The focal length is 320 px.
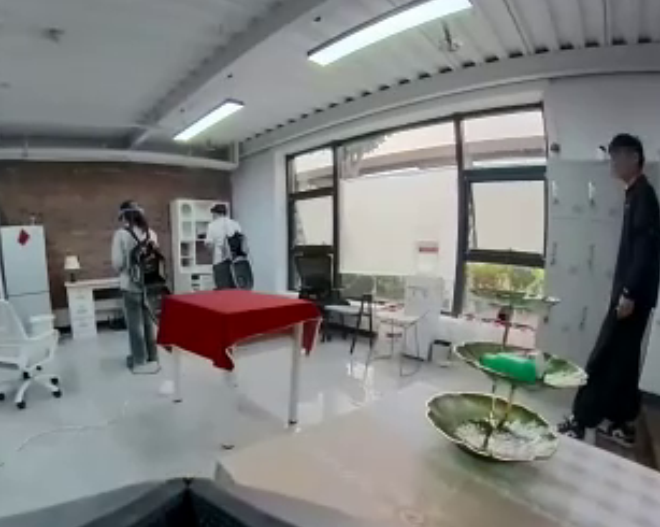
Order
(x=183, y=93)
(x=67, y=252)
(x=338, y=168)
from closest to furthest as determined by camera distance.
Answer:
(x=183, y=93) → (x=67, y=252) → (x=338, y=168)

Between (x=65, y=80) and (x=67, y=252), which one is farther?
(x=67, y=252)

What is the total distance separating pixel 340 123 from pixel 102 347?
417.6 cm

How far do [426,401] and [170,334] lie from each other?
5.369ft

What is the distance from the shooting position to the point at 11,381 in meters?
1.717

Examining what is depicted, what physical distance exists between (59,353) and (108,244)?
1.955 metres

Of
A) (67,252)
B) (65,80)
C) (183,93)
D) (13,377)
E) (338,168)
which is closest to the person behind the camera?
(13,377)

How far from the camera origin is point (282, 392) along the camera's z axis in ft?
7.789

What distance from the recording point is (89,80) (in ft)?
8.230

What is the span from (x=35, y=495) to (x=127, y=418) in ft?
2.813

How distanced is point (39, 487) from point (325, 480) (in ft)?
5.046

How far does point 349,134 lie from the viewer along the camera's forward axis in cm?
457.3

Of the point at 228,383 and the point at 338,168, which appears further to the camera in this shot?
the point at 338,168

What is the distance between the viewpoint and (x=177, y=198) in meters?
4.882

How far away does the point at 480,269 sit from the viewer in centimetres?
372.1

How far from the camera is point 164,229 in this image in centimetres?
468.7

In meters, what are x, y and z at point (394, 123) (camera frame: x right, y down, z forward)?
(0.845, -1.690, 4.176)

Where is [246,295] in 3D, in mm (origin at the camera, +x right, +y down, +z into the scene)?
(-528, 202, 2063)

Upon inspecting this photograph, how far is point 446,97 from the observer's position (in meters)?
3.602

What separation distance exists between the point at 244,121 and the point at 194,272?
2403 millimetres

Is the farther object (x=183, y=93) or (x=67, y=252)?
(x=67, y=252)

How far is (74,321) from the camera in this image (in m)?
3.198

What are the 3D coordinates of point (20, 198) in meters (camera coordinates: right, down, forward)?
(-3.860, -1.083, 2.985)
